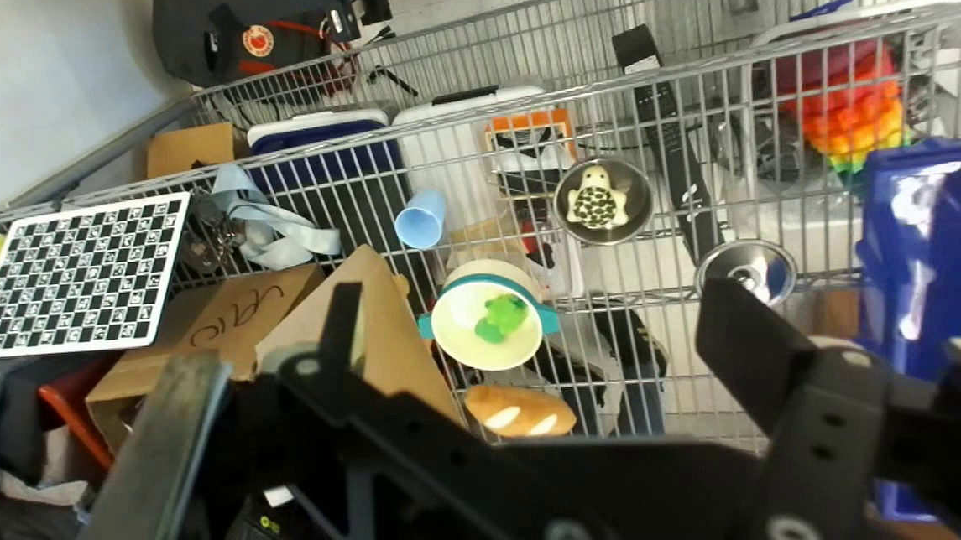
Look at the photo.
The small metal pan is approximately 9cm in width.
In camera coordinates, the small metal pan has a depth of 61cm.
The checkered board sits 78cm from the camera.
In the real scene, the checkered board located at (x=75, y=277) and the small metal pan located at (x=636, y=197) are separated by 68cm, point to point.
